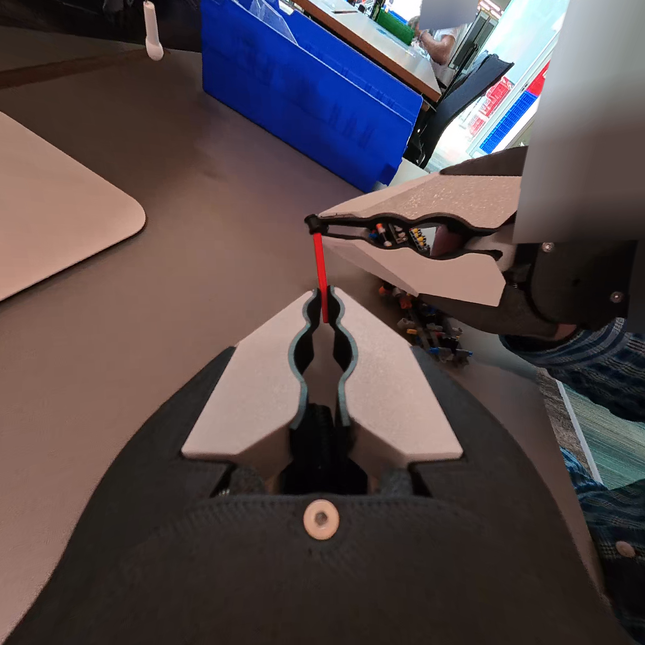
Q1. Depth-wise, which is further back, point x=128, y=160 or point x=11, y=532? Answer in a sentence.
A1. Point x=128, y=160 is more distant.

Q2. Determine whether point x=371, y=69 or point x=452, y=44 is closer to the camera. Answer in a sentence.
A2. Point x=371, y=69 is closer.

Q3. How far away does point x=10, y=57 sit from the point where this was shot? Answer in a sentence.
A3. I'd say 10.5 inches.

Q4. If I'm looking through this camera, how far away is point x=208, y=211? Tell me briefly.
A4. 10.2 inches.

